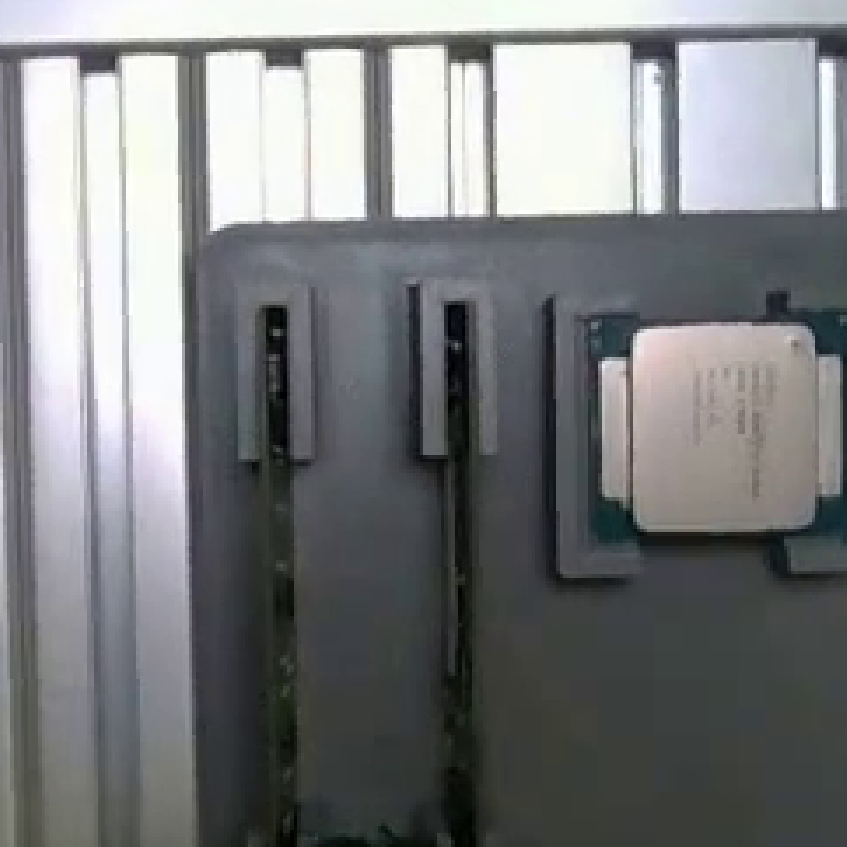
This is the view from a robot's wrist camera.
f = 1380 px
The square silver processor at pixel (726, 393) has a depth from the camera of 27.5 centimetres.
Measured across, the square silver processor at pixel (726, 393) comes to 3.9 centimetres.
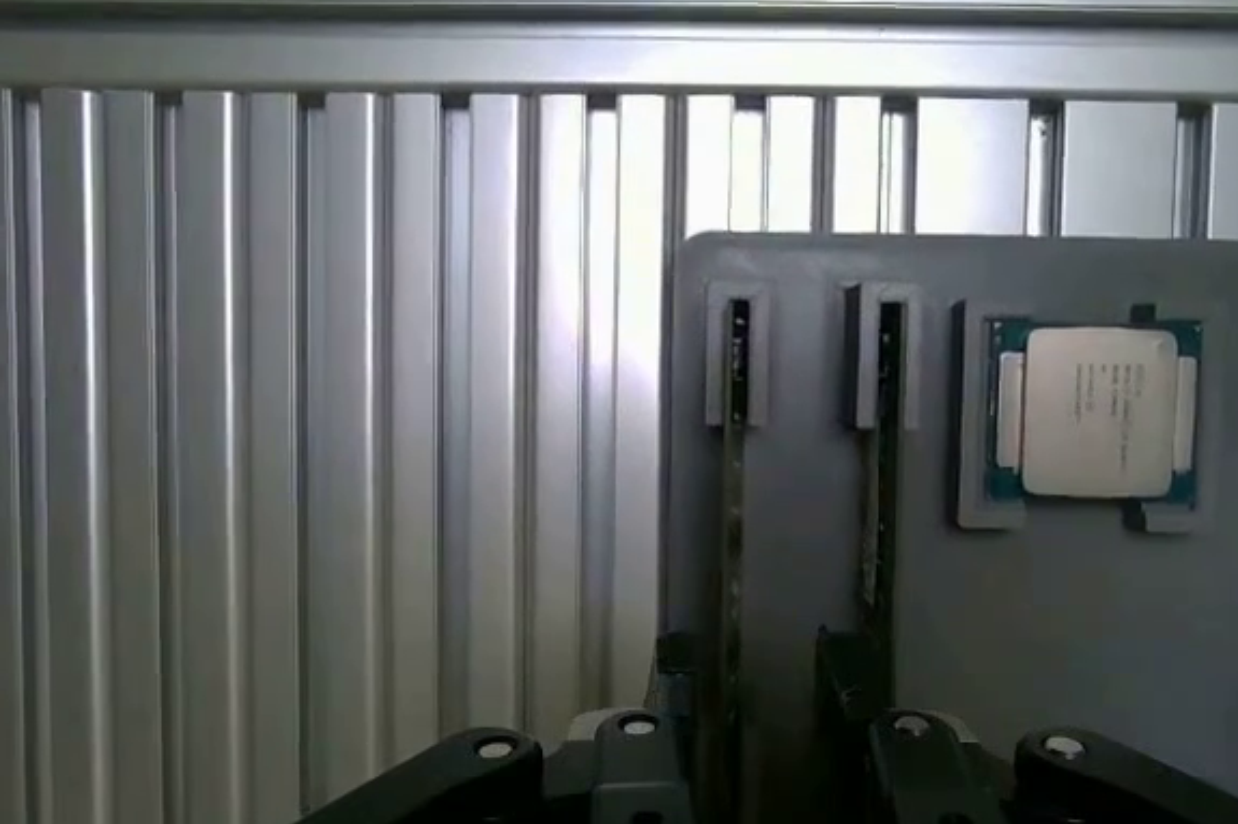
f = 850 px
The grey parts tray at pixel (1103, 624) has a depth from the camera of 22.3 centimetres.
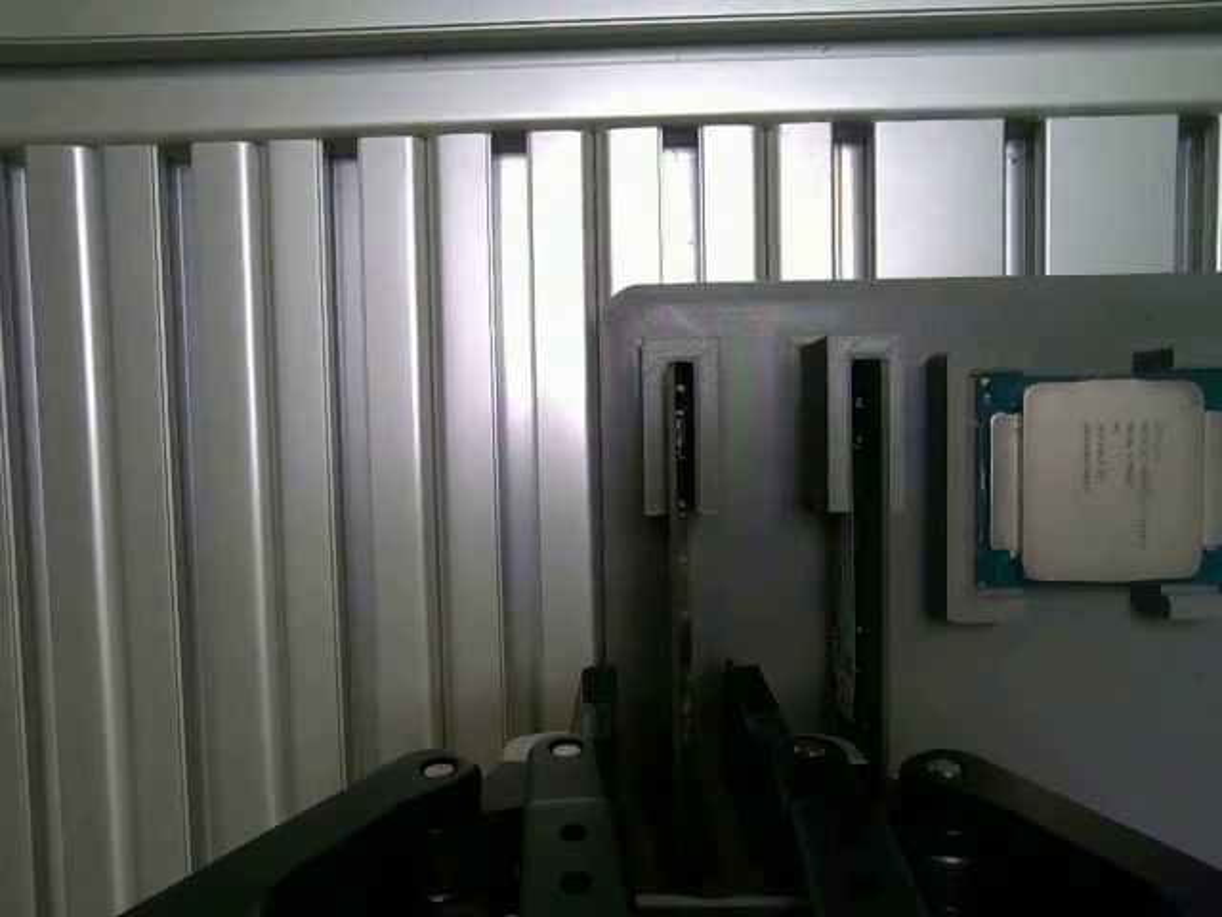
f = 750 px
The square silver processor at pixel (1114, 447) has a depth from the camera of 15.4 centimetres.
